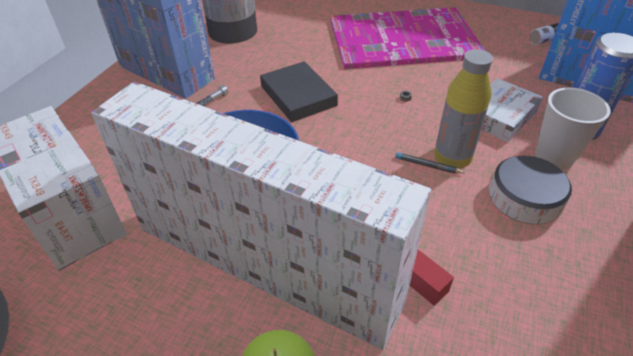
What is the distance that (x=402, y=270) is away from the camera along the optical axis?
14.72 inches

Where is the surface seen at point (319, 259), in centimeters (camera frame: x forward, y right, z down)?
(40.0, 0.3, 6.7)

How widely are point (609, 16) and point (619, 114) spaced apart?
0.451 ft

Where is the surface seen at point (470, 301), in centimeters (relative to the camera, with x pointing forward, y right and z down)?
(48.6, 15.4, 12.4)

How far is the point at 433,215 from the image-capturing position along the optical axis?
0.564 meters

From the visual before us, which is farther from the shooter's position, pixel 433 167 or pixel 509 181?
pixel 433 167

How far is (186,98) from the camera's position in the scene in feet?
2.391

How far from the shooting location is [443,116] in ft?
1.922

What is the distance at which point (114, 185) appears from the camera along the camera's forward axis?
1.982 ft

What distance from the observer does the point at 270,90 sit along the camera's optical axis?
71.1cm

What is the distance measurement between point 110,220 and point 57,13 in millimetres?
2237

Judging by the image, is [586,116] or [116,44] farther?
[116,44]

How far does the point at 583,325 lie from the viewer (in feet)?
1.528

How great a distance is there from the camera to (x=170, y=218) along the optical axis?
1.619 feet

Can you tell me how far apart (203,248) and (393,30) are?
538mm

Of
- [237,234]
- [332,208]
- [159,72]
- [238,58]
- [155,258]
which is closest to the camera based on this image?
[332,208]

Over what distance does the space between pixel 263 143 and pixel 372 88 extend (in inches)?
15.01
